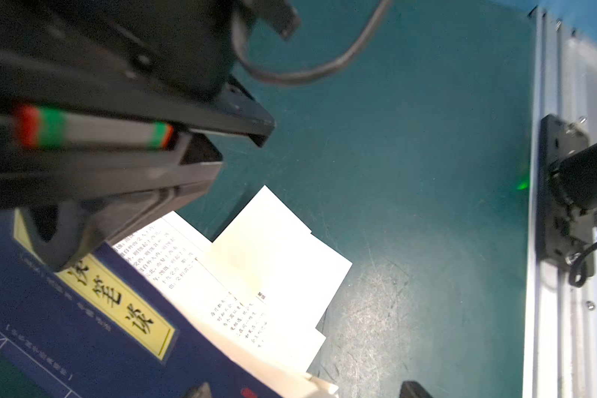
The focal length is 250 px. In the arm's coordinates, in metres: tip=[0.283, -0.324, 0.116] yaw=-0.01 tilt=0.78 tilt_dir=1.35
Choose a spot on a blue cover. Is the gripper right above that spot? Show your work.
Blue cover: at (88, 342)
Spot straight below the gripper: (280, 344)
Error right in the image ~ -0.107 m
Error up in the image ~ 0.007 m
Image right, in the arm's axes = (cos(yaw), sin(yaw)) = (cos(-0.01), sin(-0.01)) = (1.000, -0.010)
Image up, in the arm's axes = (-sin(yaw), cos(yaw)) = (0.010, 1.000)
Move = error right * image right + error up * image up = -0.107 * (1.000, -0.010) + 0.007 * (0.010, 1.000) = (-0.107, 0.008) m
Target = tip + move = (0.283, -0.324) + (-0.107, 0.008) = (0.176, -0.316) m
Length of the move = sqrt((-0.107)**2 + 0.008**2) = 0.107 m
Lined up (within 0.02 m)? 0.107 >= 0.02, so no
